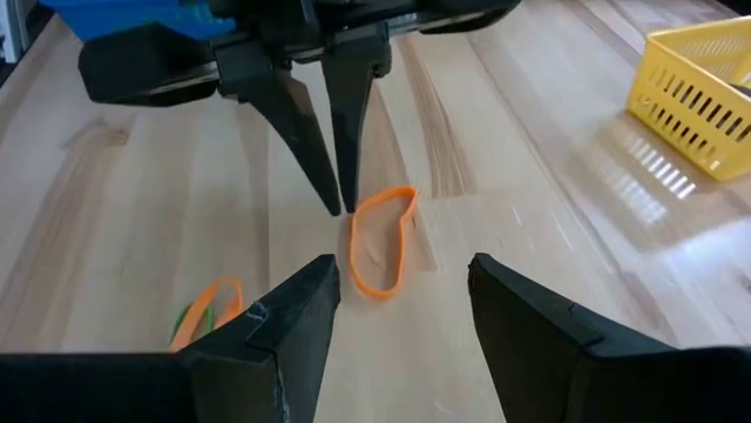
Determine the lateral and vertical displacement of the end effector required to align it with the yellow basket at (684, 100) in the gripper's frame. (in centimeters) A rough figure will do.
right: 20 centimeters, then up: 3 centimeters
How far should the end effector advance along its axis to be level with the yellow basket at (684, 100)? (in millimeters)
~174 millimeters
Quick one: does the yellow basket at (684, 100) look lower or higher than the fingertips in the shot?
higher
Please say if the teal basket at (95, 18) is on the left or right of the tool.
left
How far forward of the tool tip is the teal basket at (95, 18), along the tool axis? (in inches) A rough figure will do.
~7 inches
